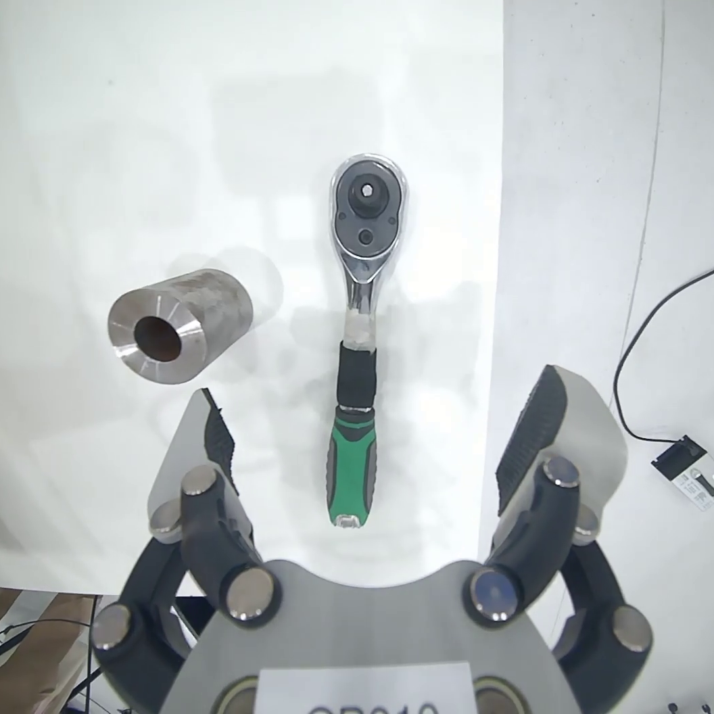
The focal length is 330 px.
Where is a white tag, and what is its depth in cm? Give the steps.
Position in the image: (362, 690)
Edges: (257, 687), (472, 687)
Span in pixels = 472 - 257 = 215 px
Actual span: about 3.3 cm
Distance = focal length * actual span / span in pixels = 330 * 3.3 / 215 = 5.1 cm
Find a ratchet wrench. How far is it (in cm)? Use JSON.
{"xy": [360, 325], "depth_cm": 15.8}
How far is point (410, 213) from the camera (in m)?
0.151
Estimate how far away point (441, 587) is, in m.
0.060
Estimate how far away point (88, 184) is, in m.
0.141
